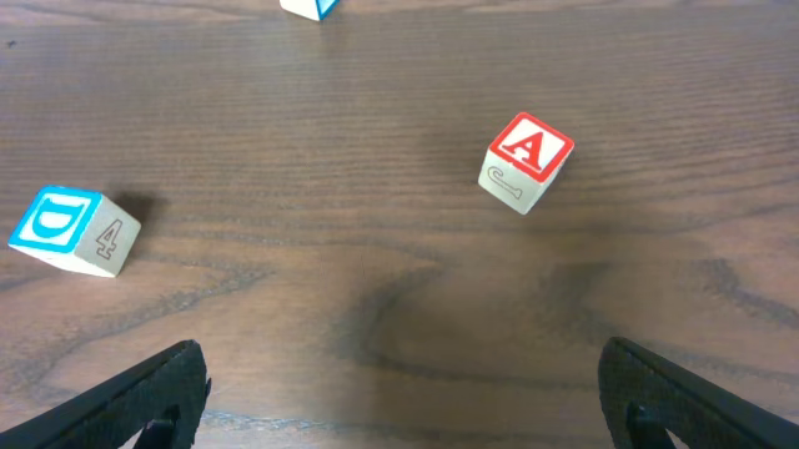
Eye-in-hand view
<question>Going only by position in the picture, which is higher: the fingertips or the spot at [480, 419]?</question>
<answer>the fingertips</answer>
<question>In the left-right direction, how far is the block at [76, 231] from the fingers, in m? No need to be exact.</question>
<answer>left by 0.13</answer>
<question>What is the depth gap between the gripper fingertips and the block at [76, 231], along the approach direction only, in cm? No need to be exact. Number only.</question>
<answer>8</answer>
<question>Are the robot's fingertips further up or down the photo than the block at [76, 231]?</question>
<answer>down</answer>
